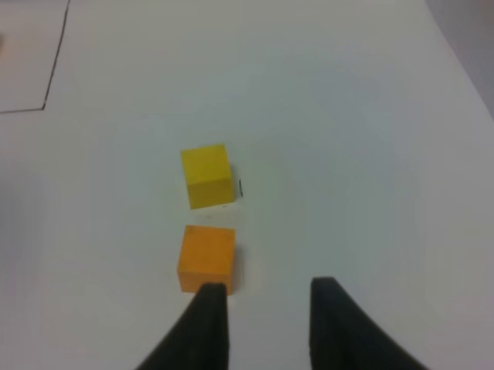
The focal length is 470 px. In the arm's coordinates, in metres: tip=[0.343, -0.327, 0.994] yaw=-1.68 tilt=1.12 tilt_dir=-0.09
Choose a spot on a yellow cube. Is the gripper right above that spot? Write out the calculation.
Yellow cube: pixel (206, 176)
Spot straight below the gripper: below the image
Error right in the image ~ -0.036 m
Error up in the image ~ 0.220 m
Image right, in the arm's axes = (cos(yaw), sin(yaw)) = (cos(-1.68), sin(-1.68)) = (-0.109, -0.994)
Image up, in the arm's axes = (-sin(yaw), cos(yaw)) = (0.994, -0.109)
Move = error right * image right + error up * image up = -0.036 * (-0.109, -0.994) + 0.220 * (0.994, -0.109) = (0.223, 0.012) m
Goal = tip + move = (0.343, -0.327) + (0.223, 0.012) = (0.566, -0.315) m
Distance to move = sqrt(0.223**2 + 0.012**2) = 0.223 m
Lined up (within 0.02 m)? 0.223 >= 0.02, so no
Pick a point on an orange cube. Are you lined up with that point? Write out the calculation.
Orange cube: pixel (206, 258)
Spot straight below the gripper: below the image
Error right in the image ~ -0.035 m
Error up in the image ~ 0.141 m
Image right, in the arm's axes = (cos(yaw), sin(yaw)) = (cos(-1.68), sin(-1.68)) = (-0.109, -0.994)
Image up, in the arm's axes = (-sin(yaw), cos(yaw)) = (0.994, -0.109)
Move = error right * image right + error up * image up = -0.035 * (-0.109, -0.994) + 0.141 * (0.994, -0.109) = (0.144, 0.019) m
Goal = tip + move = (0.343, -0.327) + (0.144, 0.019) = (0.487, -0.308) m
Distance to move = sqrt(0.144**2 + 0.019**2) = 0.145 m
Lined up (within 0.02 m)? 0.145 >= 0.02, so no
